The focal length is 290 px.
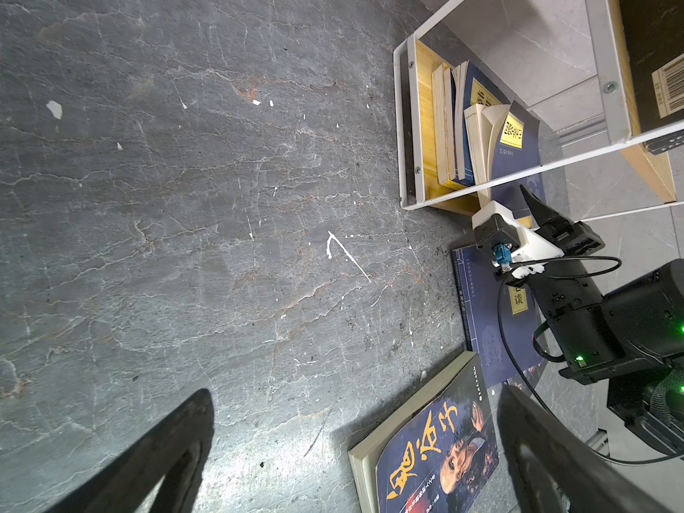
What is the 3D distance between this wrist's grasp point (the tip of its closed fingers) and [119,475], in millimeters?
60

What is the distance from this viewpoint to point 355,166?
0.31m

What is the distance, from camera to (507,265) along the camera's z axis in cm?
27.1

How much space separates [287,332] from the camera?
24.8cm

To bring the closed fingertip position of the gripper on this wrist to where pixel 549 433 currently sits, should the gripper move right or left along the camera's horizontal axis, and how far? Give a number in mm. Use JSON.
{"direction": "right", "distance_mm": 46}

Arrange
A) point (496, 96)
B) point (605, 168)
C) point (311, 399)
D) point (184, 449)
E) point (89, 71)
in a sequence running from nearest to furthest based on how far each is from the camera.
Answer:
point (184, 449)
point (89, 71)
point (311, 399)
point (496, 96)
point (605, 168)

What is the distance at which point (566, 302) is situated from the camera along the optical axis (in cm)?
28.3

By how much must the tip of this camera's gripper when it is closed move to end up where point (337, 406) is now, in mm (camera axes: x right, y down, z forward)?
(-7, 81, 174)

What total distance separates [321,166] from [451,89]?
0.612 ft

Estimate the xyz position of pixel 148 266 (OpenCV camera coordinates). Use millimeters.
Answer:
(-128, 5, 199)

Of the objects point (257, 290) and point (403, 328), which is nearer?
point (257, 290)

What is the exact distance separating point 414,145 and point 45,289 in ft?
1.07

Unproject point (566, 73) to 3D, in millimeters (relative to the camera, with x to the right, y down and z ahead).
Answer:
(487, -370, 578)

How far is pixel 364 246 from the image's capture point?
0.999 feet

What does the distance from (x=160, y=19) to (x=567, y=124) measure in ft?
3.08

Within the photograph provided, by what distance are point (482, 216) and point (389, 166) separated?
0.395 feet

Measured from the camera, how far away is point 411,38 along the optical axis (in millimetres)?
342

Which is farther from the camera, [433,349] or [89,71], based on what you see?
[433,349]

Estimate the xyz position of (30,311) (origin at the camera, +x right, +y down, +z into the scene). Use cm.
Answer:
(-16.9, 2.8, 16.8)

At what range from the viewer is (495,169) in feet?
1.08

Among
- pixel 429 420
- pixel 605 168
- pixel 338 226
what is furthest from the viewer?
pixel 605 168

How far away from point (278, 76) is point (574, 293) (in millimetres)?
352

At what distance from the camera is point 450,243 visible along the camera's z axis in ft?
1.31

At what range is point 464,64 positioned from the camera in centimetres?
31.5

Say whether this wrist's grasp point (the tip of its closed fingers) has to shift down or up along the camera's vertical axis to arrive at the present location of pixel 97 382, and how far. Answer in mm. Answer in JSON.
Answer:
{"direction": "down", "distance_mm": 22}

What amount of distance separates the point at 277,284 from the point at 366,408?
148 mm
